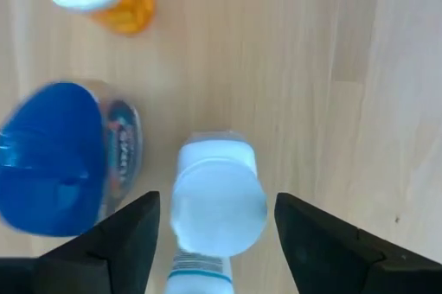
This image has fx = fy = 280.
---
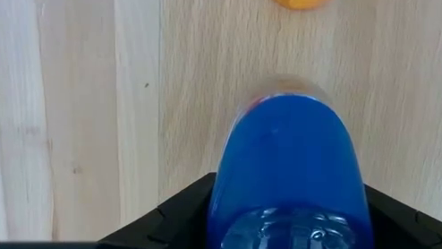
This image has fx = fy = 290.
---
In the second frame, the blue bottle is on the right.
